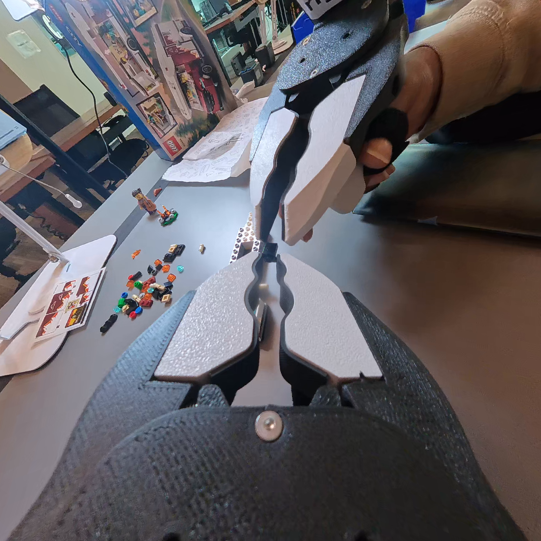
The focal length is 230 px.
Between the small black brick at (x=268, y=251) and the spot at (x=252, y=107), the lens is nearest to the small black brick at (x=268, y=251).
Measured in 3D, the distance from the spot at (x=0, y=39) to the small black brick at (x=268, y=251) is 5.32 m.
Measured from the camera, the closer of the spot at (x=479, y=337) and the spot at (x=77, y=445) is the spot at (x=77, y=445).
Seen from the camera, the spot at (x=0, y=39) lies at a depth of 2.90 m.
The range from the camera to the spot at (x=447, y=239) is 0.18 m.
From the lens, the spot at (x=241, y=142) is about 0.44 m away.
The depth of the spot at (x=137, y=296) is 0.28 m.
